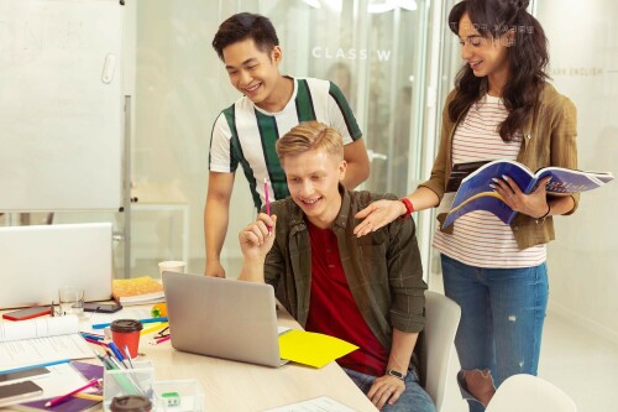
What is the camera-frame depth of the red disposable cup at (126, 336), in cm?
172.6
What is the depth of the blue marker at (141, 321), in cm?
200.3
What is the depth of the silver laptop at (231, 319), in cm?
173.3
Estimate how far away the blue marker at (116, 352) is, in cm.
150.2
